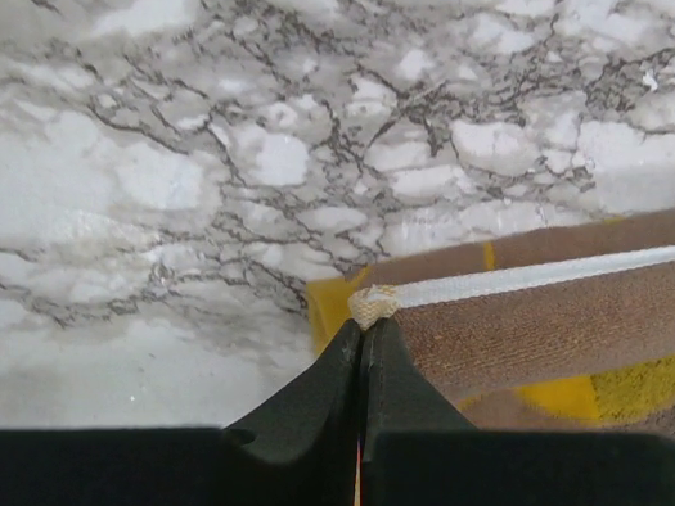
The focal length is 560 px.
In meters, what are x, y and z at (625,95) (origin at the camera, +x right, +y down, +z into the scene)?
(0.131, -0.072, 0.241)

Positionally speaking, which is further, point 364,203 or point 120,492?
point 364,203

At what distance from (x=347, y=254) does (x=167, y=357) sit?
7.8 centimetres

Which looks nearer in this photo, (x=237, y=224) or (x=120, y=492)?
(x=120, y=492)

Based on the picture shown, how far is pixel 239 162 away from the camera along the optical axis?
0.726ft

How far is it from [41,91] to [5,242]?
5.6cm

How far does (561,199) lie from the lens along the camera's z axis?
23.6 cm

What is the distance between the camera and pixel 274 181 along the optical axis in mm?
222

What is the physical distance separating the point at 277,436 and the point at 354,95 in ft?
0.58

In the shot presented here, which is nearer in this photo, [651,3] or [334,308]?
[334,308]

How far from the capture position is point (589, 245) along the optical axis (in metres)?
0.23

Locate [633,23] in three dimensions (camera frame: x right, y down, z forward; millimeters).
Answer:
(135, -105, 243)

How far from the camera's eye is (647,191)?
0.24m

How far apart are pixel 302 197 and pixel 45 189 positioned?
0.09m

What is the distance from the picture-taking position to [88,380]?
0.697 ft

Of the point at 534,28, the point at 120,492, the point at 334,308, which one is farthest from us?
the point at 534,28

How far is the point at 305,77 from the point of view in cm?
22.5

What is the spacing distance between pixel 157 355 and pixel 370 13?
159mm

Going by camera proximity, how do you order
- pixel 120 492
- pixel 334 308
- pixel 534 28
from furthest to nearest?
pixel 534 28 > pixel 334 308 > pixel 120 492

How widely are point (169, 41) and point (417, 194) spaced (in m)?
0.11

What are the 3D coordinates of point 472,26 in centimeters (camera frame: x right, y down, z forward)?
(5.8, -9.7, 23.4)

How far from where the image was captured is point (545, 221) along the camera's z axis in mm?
234

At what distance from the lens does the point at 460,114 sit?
0.23 meters
